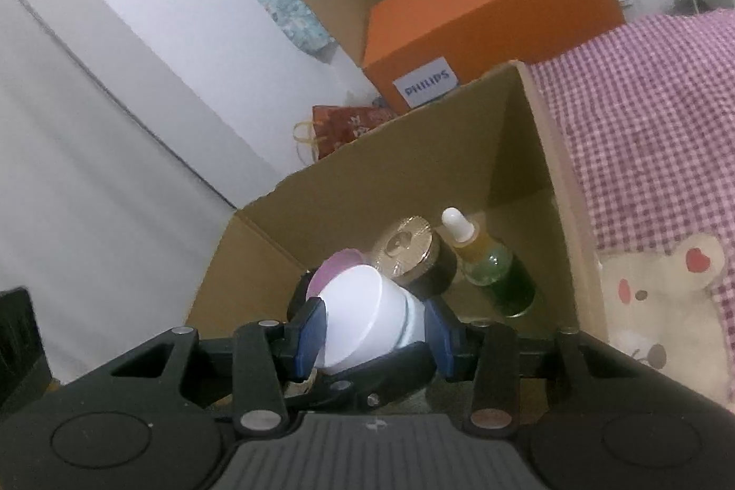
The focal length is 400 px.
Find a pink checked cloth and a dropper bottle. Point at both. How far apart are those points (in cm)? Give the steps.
Pink checked cloth: pixel (680, 117), depth: about 23.3 cm
Dropper bottle: pixel (492, 267), depth: about 20.6 cm
Difference in the image plane: about 20.1 cm
Depth difference = 23.3 - 20.6 = 2.7 cm
Distance = sqrt(difference in the image plane^2 + depth difference^2) = sqrt(20.1^2 + 2.7^2) = 20.3 cm
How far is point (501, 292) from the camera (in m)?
0.214
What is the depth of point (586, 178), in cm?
26.9
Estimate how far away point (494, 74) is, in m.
0.227
